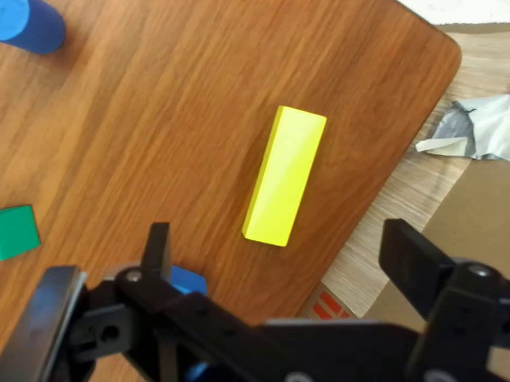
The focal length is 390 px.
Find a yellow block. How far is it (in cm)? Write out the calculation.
Position in the image: (297, 125)
Endpoints: (263, 241), (303, 111)
Apparent span = sqrt((303 - 263)^2 + (241 - 111)^2) = 136 px
Real span ≈ 9.0 cm
Distance = focal length * real span / apparent span = 390 * 9.0 / 136 = 25.8 cm
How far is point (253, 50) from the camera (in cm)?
25.0
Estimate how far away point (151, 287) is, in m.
0.11
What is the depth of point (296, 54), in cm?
25.2
